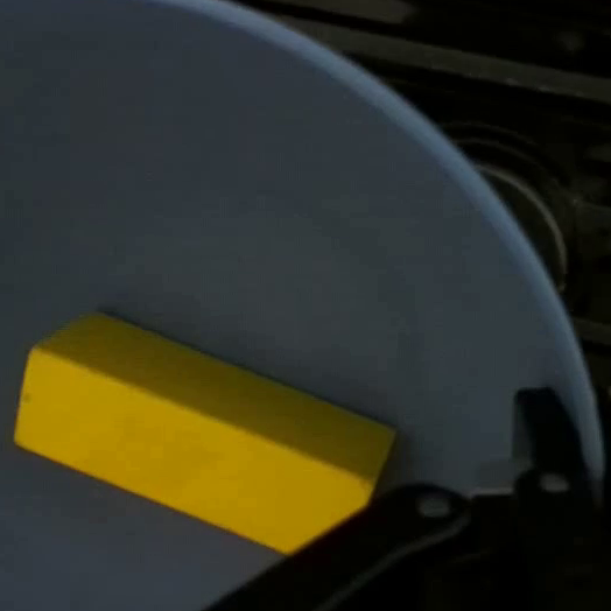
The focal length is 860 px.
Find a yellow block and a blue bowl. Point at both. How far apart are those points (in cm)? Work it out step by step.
Yellow block: pixel (202, 434), depth ≈ 20.4 cm
Blue bowl: pixel (161, 234), depth ≈ 20.5 cm
Gap in the image plane ≈ 4.9 cm
Depth gap = 20.5 - 20.4 = 0.1 cm
Distance = √(gap in the image plane² + depth gap²) = √(4.9² + 0.1²) = 4.9 cm
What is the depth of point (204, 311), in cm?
21.9
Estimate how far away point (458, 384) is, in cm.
20.4
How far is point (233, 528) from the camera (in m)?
0.21
